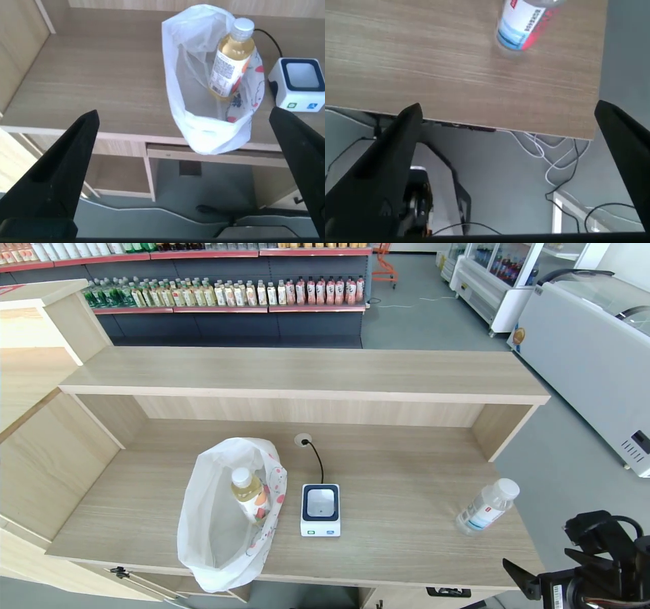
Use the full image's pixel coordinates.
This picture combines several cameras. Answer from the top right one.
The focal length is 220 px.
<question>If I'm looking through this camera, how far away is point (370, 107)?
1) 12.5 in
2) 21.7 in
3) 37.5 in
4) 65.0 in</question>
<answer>1) 12.5 in</answer>
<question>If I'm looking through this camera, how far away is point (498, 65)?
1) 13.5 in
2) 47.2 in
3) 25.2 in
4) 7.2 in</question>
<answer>1) 13.5 in</answer>
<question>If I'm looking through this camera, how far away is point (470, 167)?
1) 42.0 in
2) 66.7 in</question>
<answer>1) 42.0 in</answer>
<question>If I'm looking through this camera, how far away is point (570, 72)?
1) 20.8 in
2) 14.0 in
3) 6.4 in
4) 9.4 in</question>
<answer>2) 14.0 in</answer>
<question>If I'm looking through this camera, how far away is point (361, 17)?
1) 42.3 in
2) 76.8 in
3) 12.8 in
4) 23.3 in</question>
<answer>3) 12.8 in</answer>
